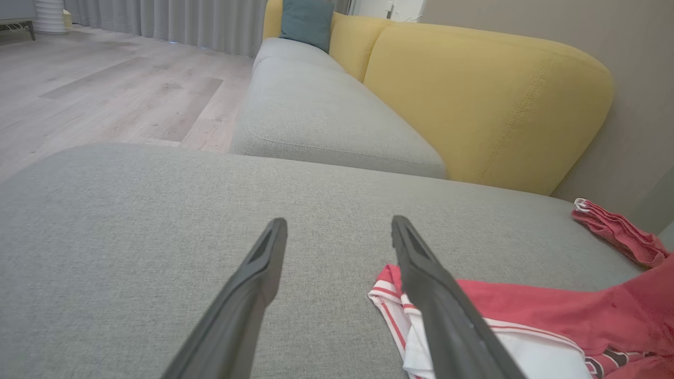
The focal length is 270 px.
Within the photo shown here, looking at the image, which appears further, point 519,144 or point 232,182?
point 519,144

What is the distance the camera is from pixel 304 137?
614 mm

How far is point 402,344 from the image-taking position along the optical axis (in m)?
0.201

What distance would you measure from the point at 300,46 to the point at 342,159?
1.821 meters

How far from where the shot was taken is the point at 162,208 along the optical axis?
0.888ft

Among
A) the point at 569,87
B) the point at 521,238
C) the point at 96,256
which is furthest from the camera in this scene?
the point at 569,87

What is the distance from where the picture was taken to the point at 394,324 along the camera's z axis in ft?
0.697

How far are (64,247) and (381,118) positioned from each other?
77.1cm

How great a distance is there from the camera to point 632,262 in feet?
1.323

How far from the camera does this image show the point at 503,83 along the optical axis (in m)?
0.644

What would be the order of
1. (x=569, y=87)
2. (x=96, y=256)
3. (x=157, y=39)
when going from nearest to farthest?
(x=96, y=256), (x=569, y=87), (x=157, y=39)

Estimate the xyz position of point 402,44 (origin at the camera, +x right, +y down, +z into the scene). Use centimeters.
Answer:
(28.6, -63.3, 117.3)

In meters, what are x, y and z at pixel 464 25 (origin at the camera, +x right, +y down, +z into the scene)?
(0.605, -0.781, 1.267)

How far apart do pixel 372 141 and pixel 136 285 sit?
57.1cm

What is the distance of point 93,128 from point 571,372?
5.090 ft

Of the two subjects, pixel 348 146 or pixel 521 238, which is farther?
pixel 348 146

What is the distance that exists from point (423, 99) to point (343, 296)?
2.938 ft

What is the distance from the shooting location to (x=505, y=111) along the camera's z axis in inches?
25.02

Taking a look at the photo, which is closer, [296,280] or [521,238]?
[296,280]

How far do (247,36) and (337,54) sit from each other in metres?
1.617

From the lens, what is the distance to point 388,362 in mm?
189

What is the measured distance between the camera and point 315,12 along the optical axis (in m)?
2.414

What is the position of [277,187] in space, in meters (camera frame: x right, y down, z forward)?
(-0.078, -0.002, 0.350)
